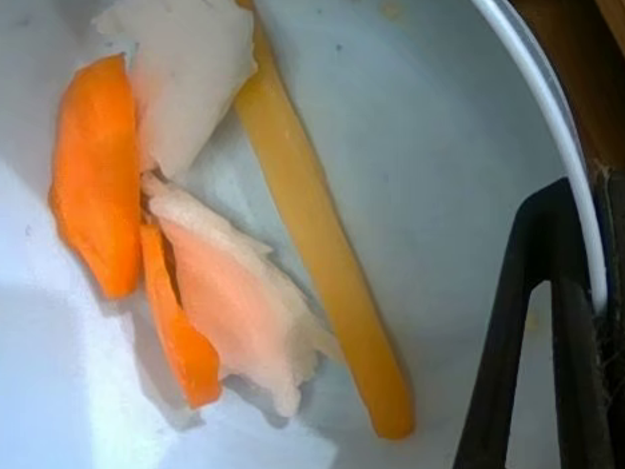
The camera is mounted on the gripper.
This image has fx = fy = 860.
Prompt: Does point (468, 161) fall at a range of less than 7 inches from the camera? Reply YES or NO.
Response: YES

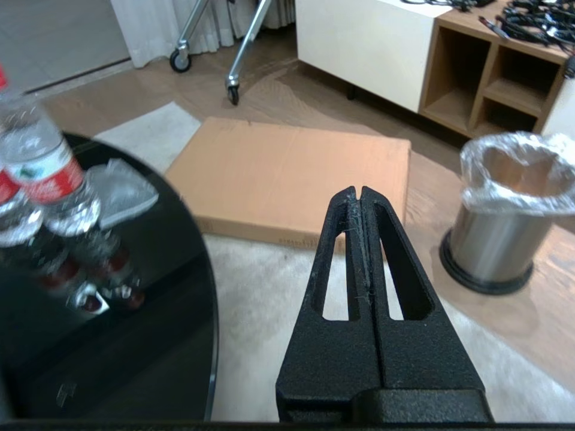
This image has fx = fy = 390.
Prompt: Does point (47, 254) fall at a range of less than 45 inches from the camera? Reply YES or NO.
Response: YES

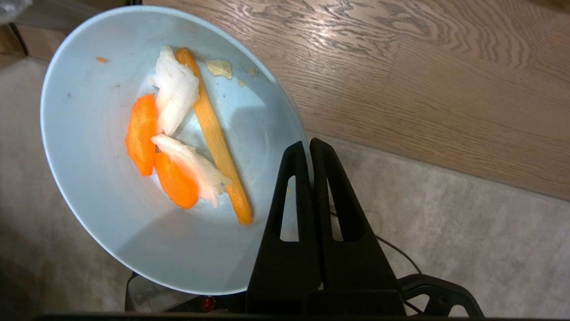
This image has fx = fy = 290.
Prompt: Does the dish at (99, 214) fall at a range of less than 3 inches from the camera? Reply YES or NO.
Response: NO

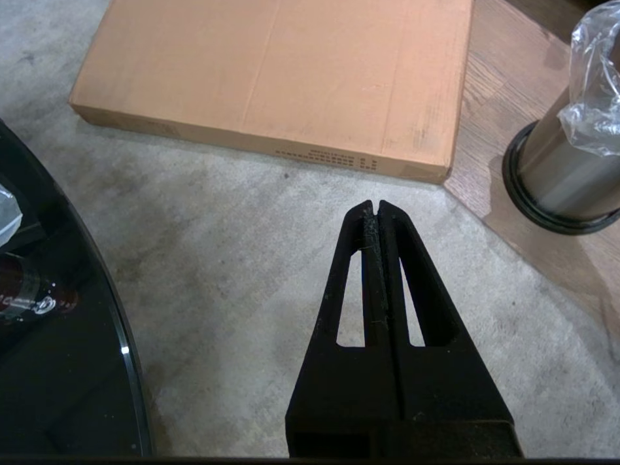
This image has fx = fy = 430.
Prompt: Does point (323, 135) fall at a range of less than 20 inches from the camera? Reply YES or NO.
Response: NO

